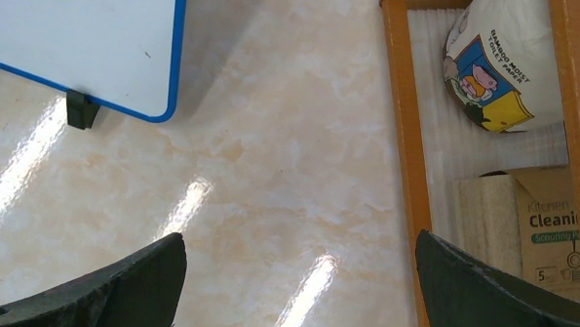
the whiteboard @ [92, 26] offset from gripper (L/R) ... Left: 5.6 in.
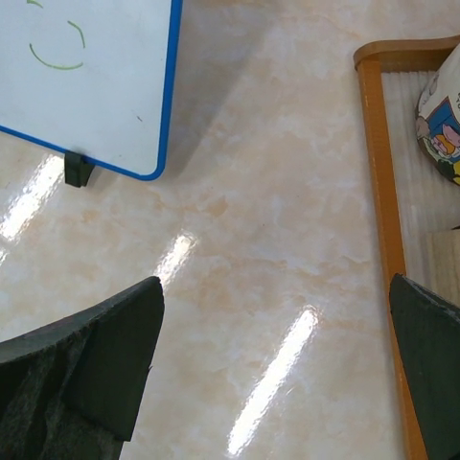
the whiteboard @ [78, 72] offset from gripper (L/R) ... Left: 5.6 in.
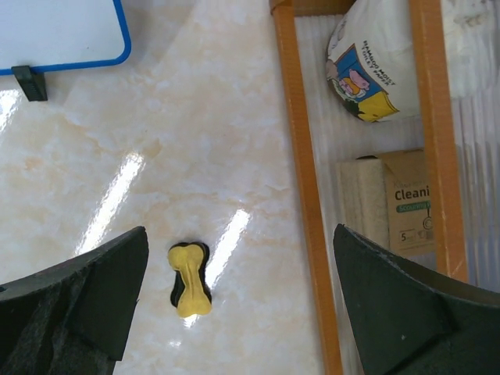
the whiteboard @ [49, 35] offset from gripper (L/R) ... Left: 6.3 in.
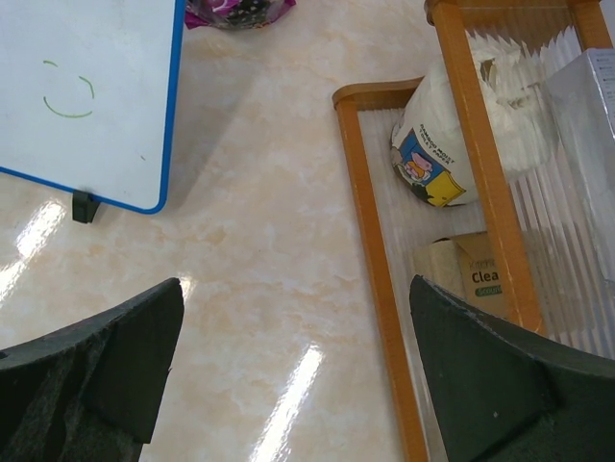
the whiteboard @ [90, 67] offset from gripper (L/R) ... Left: 6.0 in.
